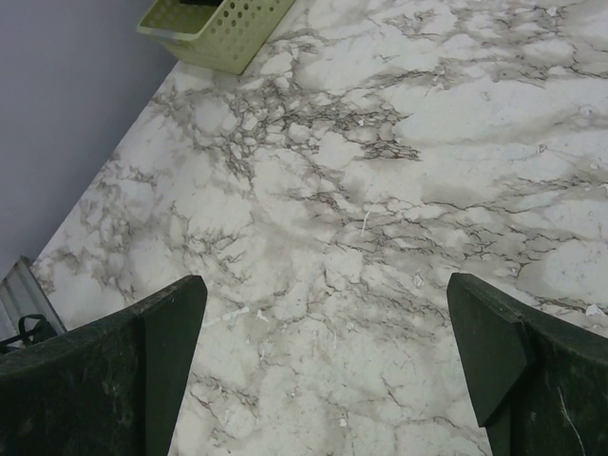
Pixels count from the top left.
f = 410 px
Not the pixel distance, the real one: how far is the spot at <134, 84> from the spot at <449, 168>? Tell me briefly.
Roughly 61.2 centimeters in a straight line.
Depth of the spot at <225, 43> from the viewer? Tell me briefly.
About 57.7 centimeters from the camera.
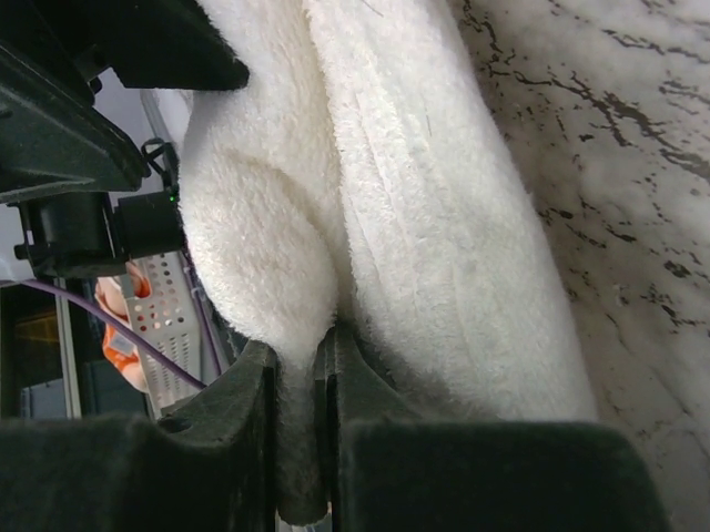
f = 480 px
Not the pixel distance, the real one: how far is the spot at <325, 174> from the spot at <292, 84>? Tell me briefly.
Roughly 2.3 centimeters in a straight line.
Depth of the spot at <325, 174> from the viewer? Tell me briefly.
About 11.9 centimeters from the camera.
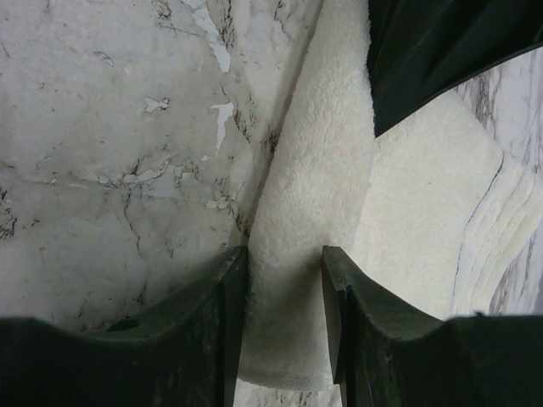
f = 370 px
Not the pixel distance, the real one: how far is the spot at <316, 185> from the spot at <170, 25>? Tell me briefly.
Roughly 7.7 centimeters in a straight line.
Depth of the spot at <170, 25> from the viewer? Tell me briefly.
About 12.5 centimeters from the camera.
